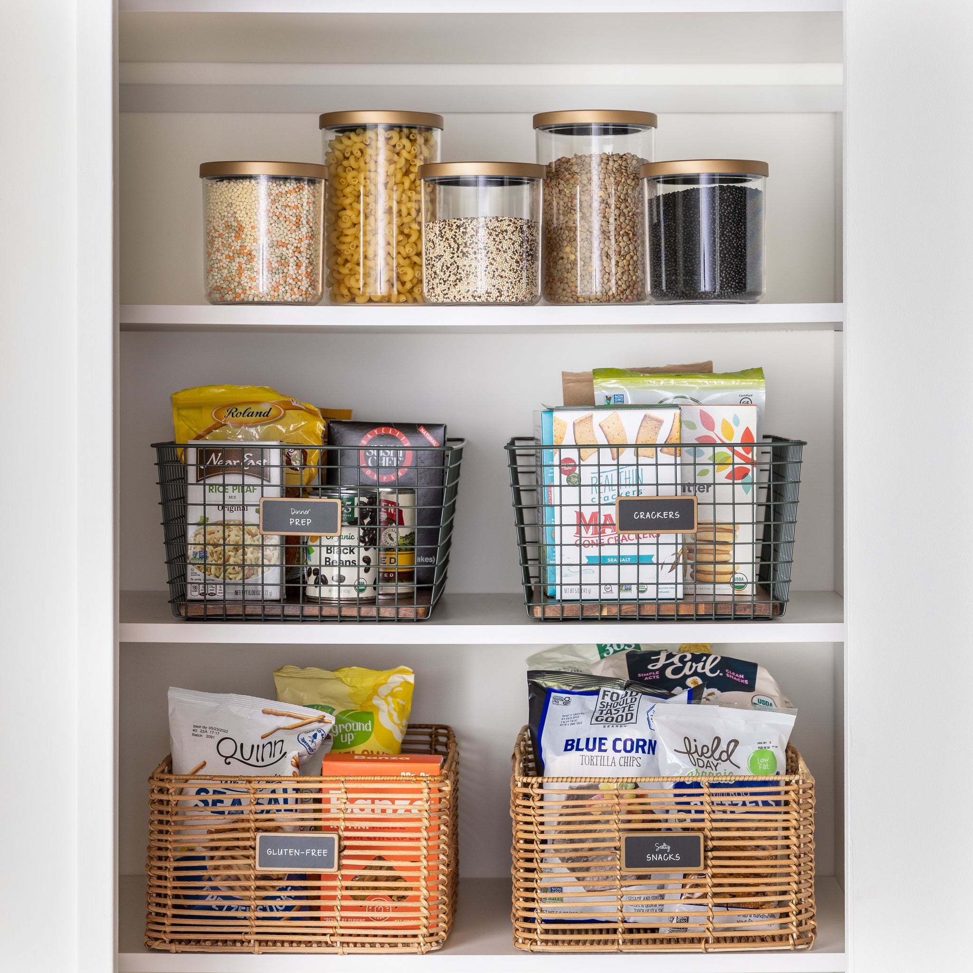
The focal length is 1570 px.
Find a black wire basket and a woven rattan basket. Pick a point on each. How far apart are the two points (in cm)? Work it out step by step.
Black wire basket: pixel (308, 564), depth ≈ 155.9 cm
Woven rattan basket: pixel (309, 904), depth ≈ 153.1 cm
Difference in the image plane ≈ 33.1 cm
Depth difference = 155.9 − 153.1 = 2.8 cm
Straight-line distance = √(difference in the image plane² + depth difference²) = √(33.1² + 2.8²) = 33.2 cm
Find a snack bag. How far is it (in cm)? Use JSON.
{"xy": [217, 803], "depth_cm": 154.8}
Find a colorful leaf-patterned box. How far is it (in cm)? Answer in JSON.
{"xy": [721, 498], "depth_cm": 158.0}
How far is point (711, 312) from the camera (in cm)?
152.7
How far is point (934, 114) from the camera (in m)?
1.404
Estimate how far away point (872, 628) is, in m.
1.486
